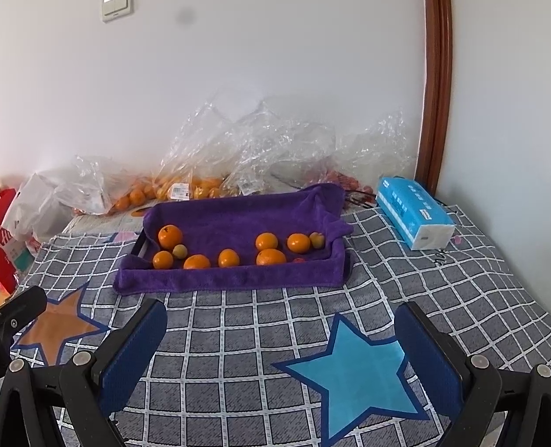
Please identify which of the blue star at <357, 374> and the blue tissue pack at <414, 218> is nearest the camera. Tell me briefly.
The blue star, by the look of it.
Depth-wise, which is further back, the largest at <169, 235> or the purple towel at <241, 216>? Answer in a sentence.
It's the purple towel.
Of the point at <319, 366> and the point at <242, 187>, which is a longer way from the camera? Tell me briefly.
Farther: the point at <242, 187>
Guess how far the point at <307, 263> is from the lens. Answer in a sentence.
I'd say 36.0 cm.
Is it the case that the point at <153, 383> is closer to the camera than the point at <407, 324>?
No
